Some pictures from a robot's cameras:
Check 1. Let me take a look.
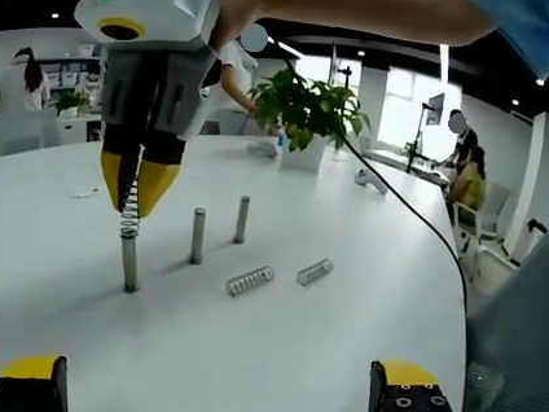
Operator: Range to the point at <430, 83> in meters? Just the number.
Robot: 4.62
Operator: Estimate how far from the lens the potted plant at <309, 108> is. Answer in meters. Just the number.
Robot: 0.81
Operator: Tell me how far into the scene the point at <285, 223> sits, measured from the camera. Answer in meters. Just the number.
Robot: 0.43
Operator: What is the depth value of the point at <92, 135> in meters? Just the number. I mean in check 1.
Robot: 2.48
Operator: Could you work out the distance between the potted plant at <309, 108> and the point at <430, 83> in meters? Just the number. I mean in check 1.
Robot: 5.49
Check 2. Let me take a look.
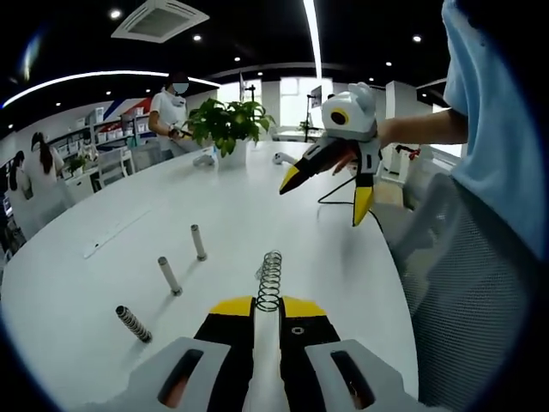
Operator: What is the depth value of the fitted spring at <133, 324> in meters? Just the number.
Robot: 0.12
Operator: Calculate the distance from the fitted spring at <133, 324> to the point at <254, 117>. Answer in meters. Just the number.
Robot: 0.80
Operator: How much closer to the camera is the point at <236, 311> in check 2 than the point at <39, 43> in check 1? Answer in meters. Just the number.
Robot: 2.91
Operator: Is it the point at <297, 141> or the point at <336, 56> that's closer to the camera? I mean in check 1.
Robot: point at <297, 141>
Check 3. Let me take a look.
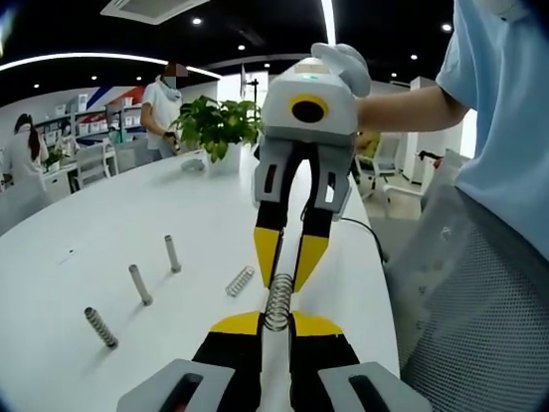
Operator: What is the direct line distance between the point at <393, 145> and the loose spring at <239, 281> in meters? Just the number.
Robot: 2.82
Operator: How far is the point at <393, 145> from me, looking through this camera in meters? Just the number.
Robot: 2.39
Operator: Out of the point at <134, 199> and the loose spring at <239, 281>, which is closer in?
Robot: loose spring at <239, 281>
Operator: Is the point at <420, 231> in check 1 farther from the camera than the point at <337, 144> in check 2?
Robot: Yes
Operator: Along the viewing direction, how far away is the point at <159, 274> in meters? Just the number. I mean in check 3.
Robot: 0.27
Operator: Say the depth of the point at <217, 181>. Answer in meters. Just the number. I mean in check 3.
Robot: 0.75
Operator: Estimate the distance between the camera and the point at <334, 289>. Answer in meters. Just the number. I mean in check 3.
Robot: 0.26
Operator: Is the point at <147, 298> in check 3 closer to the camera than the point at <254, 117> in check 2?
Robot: Yes
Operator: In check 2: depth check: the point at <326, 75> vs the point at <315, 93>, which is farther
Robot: point at <326, 75>
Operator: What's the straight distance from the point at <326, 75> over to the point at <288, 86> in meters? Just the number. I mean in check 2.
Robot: 1.29
